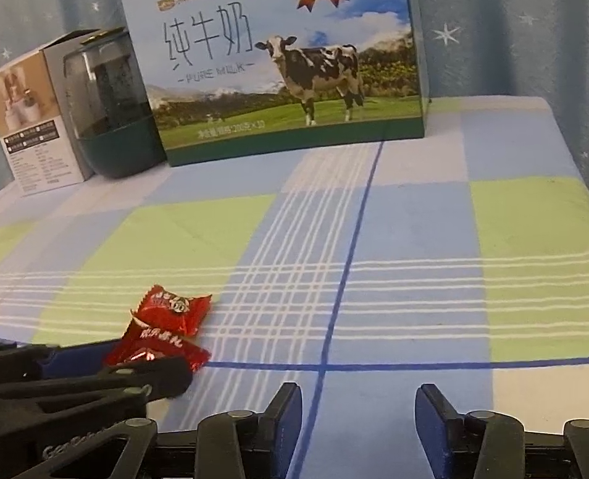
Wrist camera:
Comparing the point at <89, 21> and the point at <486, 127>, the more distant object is the point at <89, 21>.
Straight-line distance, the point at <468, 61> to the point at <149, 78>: 38.4cm.
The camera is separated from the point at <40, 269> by 37.3cm.
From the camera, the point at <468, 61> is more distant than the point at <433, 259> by 28.0cm.
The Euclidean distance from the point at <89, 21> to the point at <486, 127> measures 64.9cm.
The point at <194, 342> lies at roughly 24.1cm from the camera.
